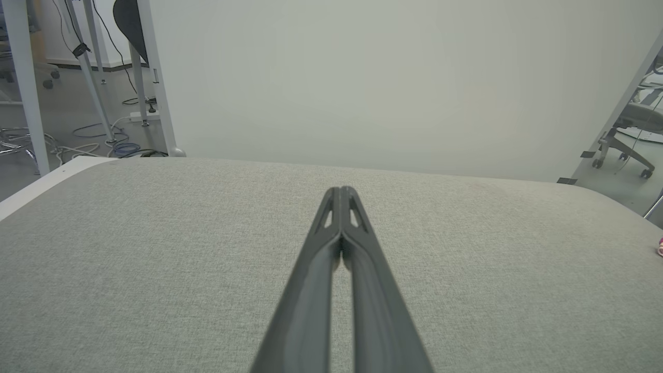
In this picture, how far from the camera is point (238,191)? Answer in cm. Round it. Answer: roughly 37 cm
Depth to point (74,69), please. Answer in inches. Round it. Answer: roughly 91 in
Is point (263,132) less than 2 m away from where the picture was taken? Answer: yes
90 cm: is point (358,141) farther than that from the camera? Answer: no
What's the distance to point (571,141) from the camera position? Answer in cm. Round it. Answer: roughly 69 cm
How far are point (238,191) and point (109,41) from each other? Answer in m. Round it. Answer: roughly 2.94 m
